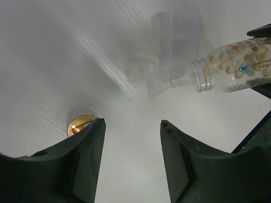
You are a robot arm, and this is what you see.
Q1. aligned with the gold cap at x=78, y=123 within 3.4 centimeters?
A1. No

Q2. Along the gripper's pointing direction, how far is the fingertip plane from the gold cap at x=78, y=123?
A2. 16 millimeters

